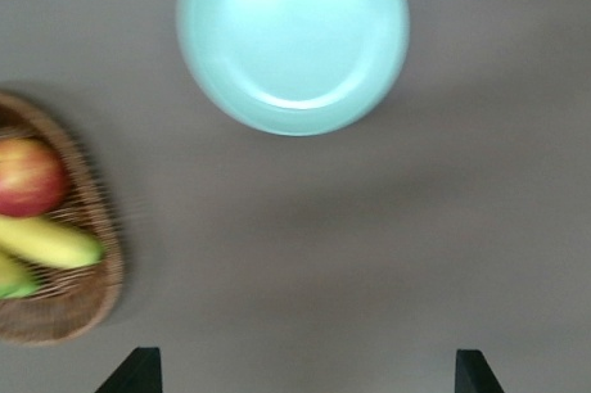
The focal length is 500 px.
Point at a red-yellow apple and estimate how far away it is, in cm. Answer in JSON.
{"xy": [16, 176], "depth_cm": 44.9}
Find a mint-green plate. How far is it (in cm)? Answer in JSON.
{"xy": [293, 18], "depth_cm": 46.3}
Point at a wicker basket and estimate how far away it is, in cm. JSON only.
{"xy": [82, 307], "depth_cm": 53.8}
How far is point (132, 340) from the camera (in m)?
0.57
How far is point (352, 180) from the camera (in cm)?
51.7
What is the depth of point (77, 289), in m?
0.54
